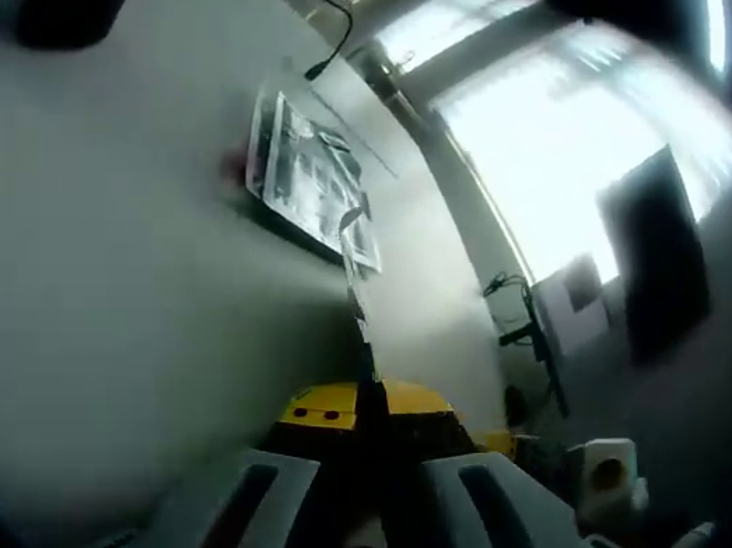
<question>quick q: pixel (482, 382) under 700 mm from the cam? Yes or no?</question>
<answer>Yes.</answer>
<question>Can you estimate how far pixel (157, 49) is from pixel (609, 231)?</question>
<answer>999 mm.</answer>
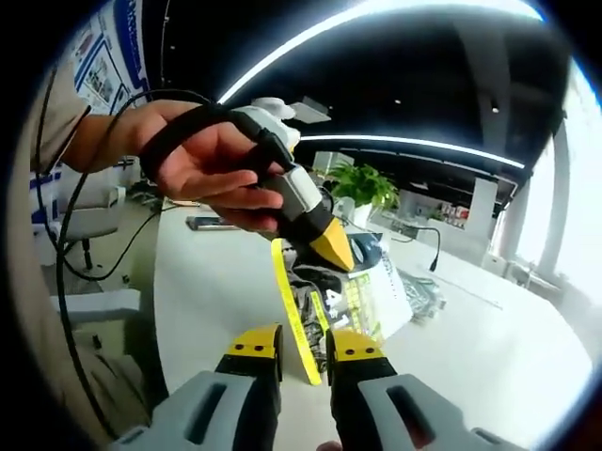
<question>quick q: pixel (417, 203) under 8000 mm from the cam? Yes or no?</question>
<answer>Yes.</answer>
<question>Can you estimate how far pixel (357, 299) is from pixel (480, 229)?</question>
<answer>5515 mm.</answer>
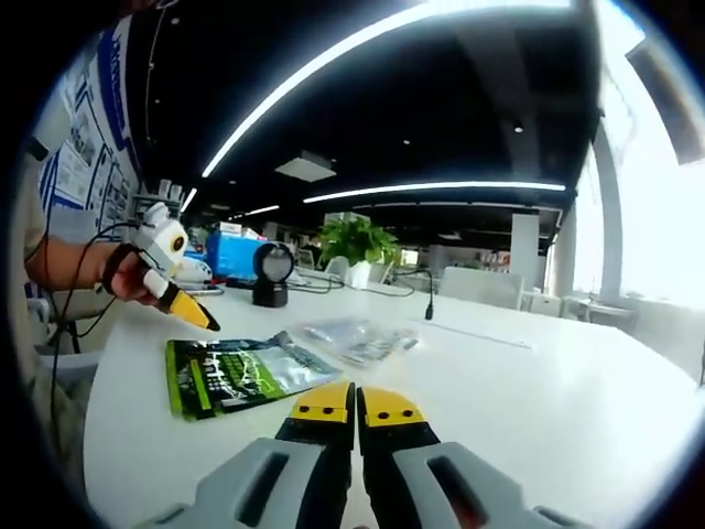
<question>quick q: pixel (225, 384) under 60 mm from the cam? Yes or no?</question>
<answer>No.</answer>
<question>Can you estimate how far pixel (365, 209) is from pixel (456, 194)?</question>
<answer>2218 mm.</answer>
